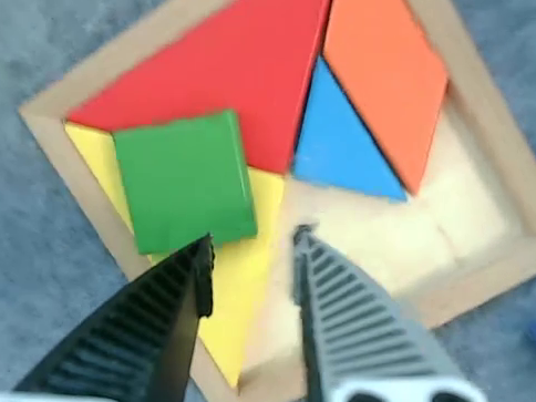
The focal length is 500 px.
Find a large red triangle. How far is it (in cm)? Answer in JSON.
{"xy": [218, 68], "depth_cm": 13.9}
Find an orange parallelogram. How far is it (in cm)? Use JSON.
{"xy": [383, 76], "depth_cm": 13.5}
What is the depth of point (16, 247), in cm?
16.4
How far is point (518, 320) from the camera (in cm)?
15.2
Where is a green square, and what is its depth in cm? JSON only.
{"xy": [186, 181], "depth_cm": 13.7}
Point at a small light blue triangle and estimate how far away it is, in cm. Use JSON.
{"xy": [341, 150], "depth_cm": 13.9}
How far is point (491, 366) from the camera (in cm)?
15.5
